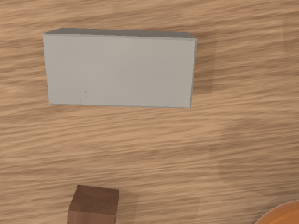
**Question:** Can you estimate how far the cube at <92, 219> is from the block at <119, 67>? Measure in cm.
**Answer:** 11 cm.

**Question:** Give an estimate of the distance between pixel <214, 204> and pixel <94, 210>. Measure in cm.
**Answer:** 10 cm.

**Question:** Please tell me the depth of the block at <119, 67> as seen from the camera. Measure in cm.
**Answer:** 17 cm.

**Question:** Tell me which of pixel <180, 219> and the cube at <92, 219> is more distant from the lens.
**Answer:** Pixel <180, 219>.

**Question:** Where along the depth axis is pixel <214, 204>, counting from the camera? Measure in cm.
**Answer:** 25 cm.

